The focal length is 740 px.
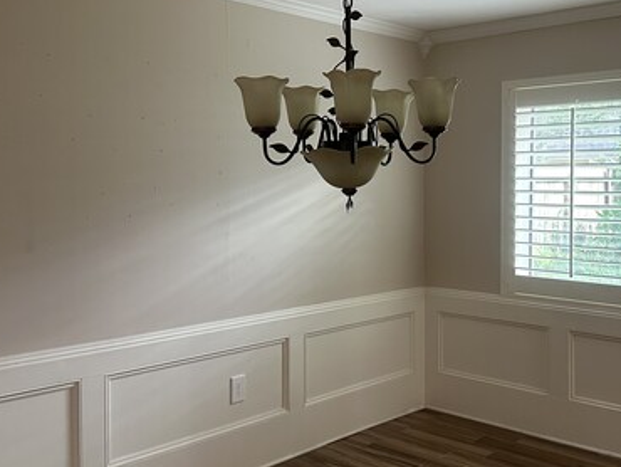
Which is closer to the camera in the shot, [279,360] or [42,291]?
[42,291]

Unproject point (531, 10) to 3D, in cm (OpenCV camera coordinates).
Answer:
(130, -132, 423)

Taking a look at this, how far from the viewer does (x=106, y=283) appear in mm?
3484

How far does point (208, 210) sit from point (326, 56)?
1.23 m

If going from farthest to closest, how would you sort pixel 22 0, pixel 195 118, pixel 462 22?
pixel 462 22, pixel 195 118, pixel 22 0

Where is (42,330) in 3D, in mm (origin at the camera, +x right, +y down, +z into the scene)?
(-1127, 406, 3295)

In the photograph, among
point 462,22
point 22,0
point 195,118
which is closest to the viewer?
point 22,0

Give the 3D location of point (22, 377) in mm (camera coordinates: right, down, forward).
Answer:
(-1182, 591, 3228)

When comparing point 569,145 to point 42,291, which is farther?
point 569,145

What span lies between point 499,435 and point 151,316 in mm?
2272

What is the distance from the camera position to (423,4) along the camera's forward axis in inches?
162

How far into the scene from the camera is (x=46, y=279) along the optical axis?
329cm

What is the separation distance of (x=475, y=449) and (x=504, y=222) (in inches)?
54.6

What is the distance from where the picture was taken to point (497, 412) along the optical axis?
4.70m

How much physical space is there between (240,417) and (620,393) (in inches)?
83.7

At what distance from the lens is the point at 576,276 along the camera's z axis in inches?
167

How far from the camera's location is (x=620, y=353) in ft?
13.4

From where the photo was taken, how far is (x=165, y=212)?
3.68 m

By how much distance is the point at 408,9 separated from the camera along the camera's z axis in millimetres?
4254

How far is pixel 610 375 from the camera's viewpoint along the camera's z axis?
13.6 ft

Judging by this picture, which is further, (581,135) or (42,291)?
(581,135)

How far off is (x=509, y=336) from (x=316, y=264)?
4.36 ft

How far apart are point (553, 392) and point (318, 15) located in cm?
265
